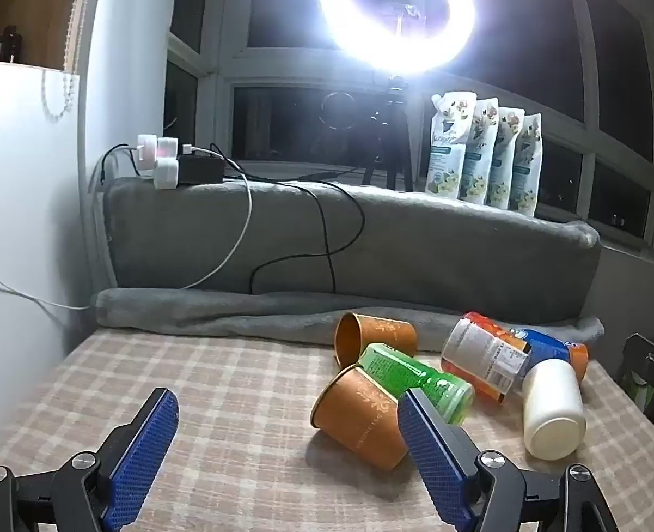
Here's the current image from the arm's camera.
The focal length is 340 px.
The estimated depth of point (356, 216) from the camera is 42.7 centimeters.
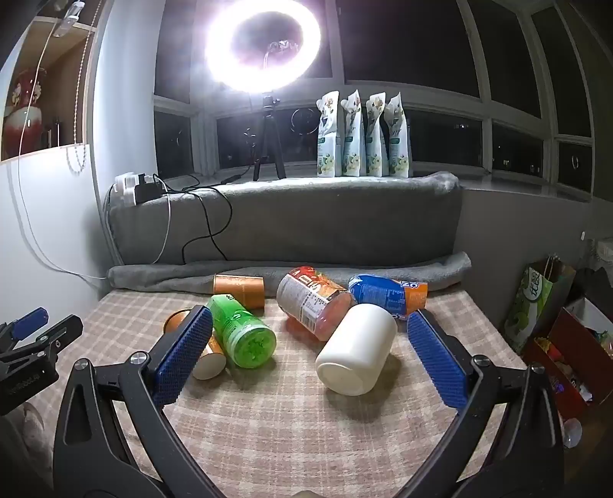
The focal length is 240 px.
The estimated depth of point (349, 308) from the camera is 30.3 centimeters.
